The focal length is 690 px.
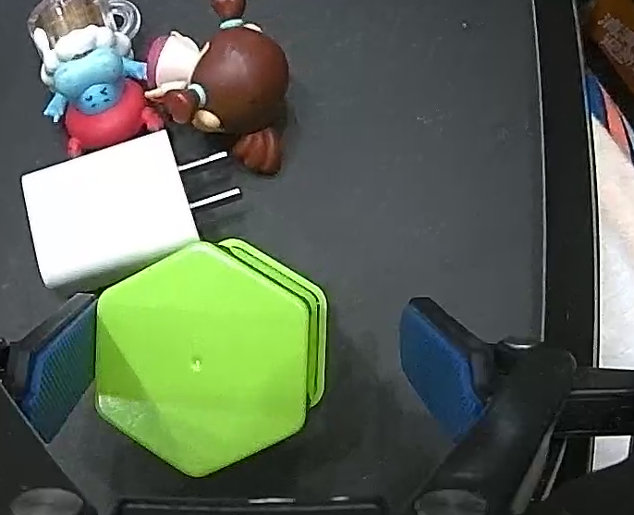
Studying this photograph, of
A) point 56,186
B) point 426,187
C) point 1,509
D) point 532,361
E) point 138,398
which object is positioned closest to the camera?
point 1,509

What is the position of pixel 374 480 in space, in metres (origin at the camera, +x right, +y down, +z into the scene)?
(0.017, 0.064, 0.190)

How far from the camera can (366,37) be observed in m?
0.227

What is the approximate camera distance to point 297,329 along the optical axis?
0.133m

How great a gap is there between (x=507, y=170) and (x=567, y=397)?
137 millimetres

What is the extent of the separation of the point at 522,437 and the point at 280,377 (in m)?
0.065

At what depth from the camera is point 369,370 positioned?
7.79 inches

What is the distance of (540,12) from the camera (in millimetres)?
225

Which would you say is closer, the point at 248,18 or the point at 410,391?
the point at 410,391

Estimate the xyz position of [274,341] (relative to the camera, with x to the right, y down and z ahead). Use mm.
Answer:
(-8, 16, 133)

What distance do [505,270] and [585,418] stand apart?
11.6cm

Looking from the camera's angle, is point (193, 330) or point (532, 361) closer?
point (532, 361)

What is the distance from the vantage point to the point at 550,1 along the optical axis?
216mm

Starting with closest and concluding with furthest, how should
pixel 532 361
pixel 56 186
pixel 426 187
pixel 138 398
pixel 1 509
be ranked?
pixel 1 509, pixel 532 361, pixel 138 398, pixel 56 186, pixel 426 187

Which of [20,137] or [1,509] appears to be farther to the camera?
[20,137]

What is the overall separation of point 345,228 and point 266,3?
3.45 inches

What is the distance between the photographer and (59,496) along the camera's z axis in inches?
2.39

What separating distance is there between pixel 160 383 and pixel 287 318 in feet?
0.094

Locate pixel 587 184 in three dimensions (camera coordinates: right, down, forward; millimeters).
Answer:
(76, -18, 181)

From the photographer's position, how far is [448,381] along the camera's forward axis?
4.35 inches

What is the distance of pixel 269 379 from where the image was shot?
5.26 inches

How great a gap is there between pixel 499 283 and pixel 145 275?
0.114 metres

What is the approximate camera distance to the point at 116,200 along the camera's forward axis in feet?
0.621
